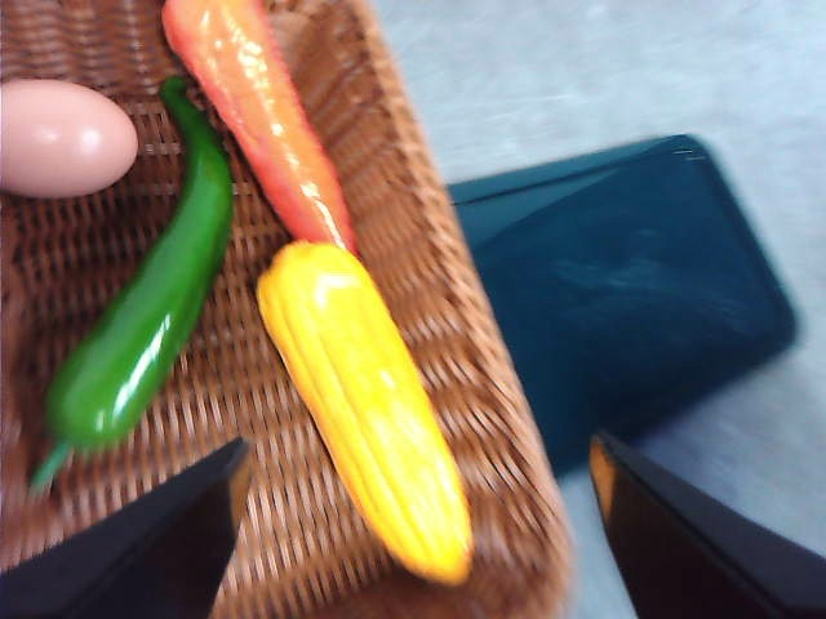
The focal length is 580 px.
Need to know how long the corn near x=328, y=321 is before moving on. [m] No need to be exact. Answer in a sentence.
My estimate is 0.14 metres.
What's the grasp width for the corn near x=328, y=321? [m] No need to be exact. Tell me briefly.
0.04 metres or so.
Give the depth of the egg near x=67, y=138 relative to the camera. [m] No need to be exact. Answer in a sentence.
The egg near x=67, y=138 sits about 0.22 metres away.
